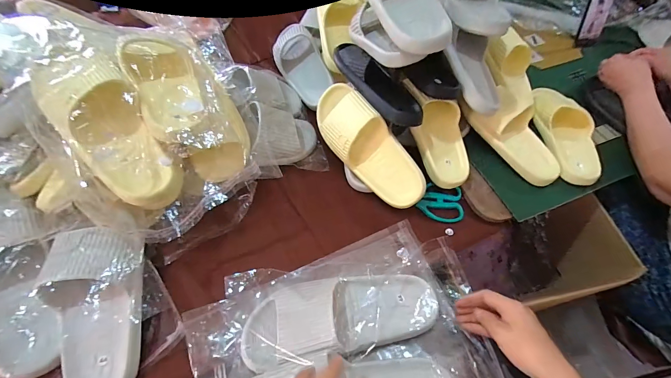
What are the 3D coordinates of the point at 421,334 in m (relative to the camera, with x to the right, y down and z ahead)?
(0.126, 0.214, 0.462)

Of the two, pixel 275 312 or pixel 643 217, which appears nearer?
pixel 275 312

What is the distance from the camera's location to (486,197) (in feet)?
1.952

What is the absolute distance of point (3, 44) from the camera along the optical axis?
43.7 centimetres

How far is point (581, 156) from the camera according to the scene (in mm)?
637

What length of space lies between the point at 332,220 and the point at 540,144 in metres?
0.448

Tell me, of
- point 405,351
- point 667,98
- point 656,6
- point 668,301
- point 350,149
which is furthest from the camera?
point 656,6

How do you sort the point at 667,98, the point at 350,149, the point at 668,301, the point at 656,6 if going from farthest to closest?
the point at 656,6
the point at 667,98
the point at 668,301
the point at 350,149

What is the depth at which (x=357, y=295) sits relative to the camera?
1.558 feet

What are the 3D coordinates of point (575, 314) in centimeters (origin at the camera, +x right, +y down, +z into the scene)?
(72.4, 37.8, 94.2)

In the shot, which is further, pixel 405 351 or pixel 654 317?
pixel 654 317

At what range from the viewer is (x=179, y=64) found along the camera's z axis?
0.494m

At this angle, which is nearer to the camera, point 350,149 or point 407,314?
point 407,314

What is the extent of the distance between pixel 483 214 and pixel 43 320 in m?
0.674

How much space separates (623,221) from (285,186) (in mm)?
785

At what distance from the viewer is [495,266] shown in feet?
3.059

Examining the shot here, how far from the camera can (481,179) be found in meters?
0.619

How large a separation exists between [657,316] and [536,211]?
366 mm

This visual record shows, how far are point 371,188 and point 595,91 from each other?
0.646 m

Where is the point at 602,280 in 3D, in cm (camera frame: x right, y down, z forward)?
(59.2, 20.2, 69.3)

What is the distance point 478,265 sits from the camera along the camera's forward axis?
3.009ft

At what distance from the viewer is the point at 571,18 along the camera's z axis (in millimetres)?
941

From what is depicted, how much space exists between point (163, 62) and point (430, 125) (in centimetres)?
46.9
